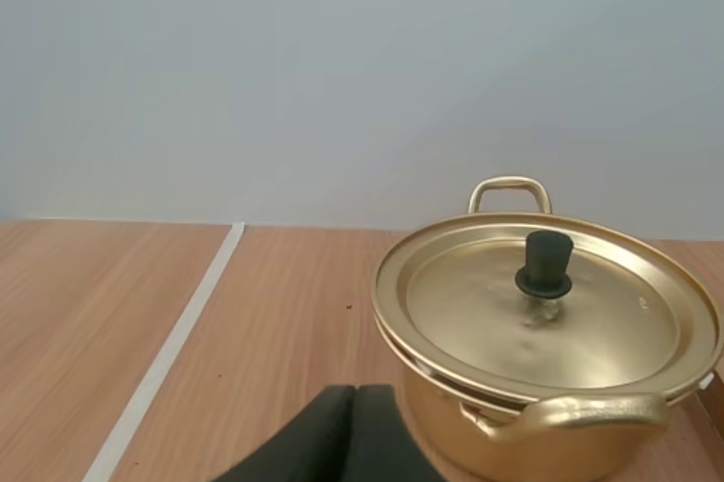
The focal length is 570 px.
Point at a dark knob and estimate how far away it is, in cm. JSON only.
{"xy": [542, 277], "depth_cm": 27.4}
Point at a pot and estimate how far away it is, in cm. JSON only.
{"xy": [549, 335], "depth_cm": 25.6}
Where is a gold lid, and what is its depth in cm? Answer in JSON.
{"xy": [638, 326], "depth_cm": 27.0}
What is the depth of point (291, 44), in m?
0.415
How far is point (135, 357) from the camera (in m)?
0.342
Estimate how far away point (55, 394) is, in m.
0.314
